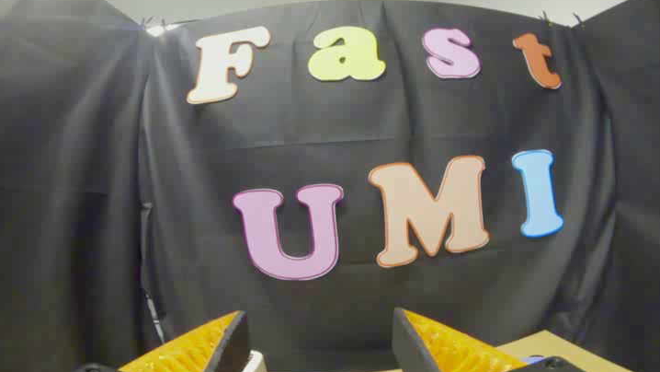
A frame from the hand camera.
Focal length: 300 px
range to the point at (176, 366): 3.2 inches
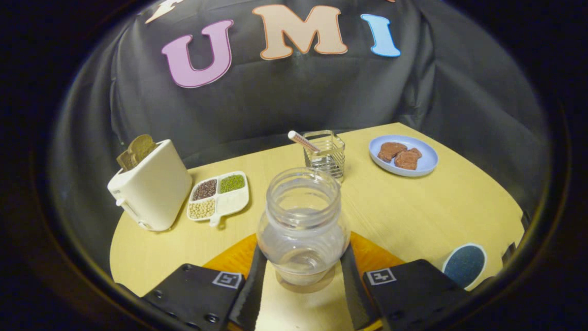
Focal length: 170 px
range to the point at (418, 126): 33.0 inches
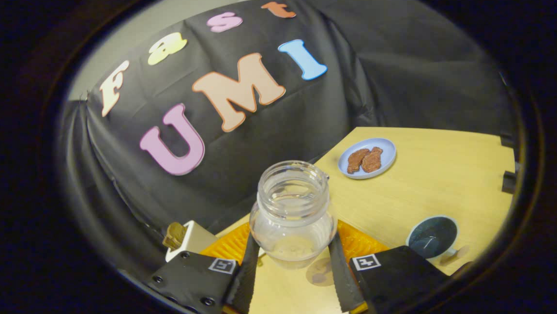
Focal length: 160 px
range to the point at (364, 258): 2.4 inches
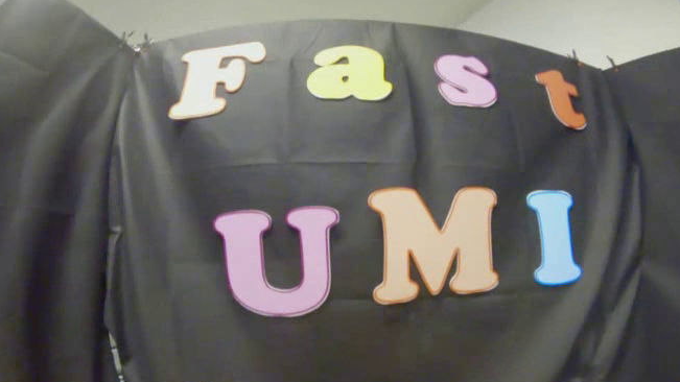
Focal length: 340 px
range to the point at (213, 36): 37.8 inches
